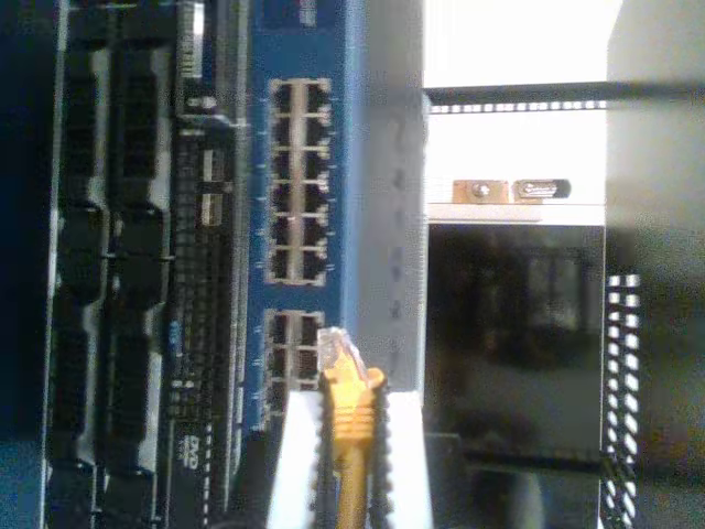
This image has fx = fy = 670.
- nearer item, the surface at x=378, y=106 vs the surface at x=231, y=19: the surface at x=231, y=19
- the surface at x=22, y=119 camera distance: 29.1 centimeters
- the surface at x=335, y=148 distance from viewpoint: 28.0 centimeters
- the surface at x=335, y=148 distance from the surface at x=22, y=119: 13.6 centimeters
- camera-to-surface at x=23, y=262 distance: 29.1 centimeters
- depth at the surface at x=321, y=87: 28.4 centimeters
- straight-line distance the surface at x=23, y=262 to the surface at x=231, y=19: 13.7 centimeters
